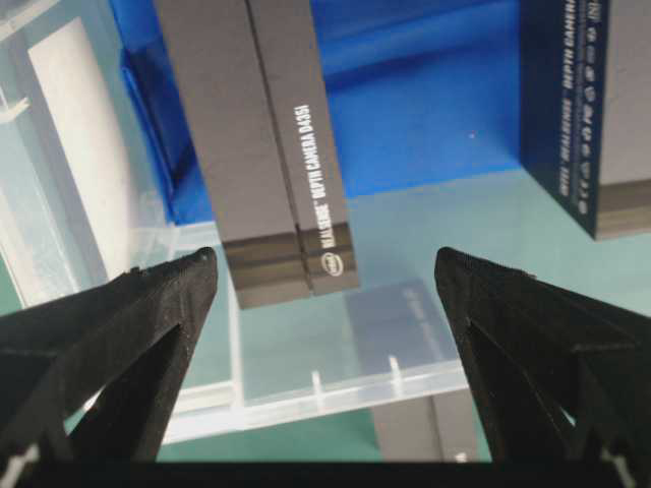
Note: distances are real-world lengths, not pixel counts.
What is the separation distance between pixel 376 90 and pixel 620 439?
0.268 metres

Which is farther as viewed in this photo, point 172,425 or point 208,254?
point 172,425

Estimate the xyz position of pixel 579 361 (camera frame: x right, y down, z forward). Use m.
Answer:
(0.037, 0.017, 0.090)

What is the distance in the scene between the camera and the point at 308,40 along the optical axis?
231 mm

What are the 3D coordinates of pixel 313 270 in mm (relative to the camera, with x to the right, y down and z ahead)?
(-1, 13, 274)

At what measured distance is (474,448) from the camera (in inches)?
14.23

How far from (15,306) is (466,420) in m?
0.271

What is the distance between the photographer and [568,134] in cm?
28.6

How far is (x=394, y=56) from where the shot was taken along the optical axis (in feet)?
1.067

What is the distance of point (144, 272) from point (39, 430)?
0.054 meters

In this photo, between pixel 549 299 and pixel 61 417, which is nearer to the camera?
pixel 61 417

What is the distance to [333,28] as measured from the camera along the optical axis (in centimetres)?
31.7

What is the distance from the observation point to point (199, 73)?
0.761 ft

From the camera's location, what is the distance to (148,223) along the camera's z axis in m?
0.306

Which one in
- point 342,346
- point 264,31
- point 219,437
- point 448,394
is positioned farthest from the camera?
point 219,437

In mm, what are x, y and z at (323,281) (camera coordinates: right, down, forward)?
(4, 18, 276)

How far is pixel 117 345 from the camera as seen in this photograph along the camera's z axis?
4.35 inches

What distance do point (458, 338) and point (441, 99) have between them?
0.710 feet

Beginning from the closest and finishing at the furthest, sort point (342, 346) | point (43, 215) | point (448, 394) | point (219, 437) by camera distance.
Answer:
point (43, 215) → point (342, 346) → point (448, 394) → point (219, 437)

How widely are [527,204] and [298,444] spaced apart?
9.46 inches

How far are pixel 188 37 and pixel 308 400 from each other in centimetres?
13.9

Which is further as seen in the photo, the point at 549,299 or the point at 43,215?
the point at 43,215

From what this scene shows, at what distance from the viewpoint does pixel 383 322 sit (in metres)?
0.277
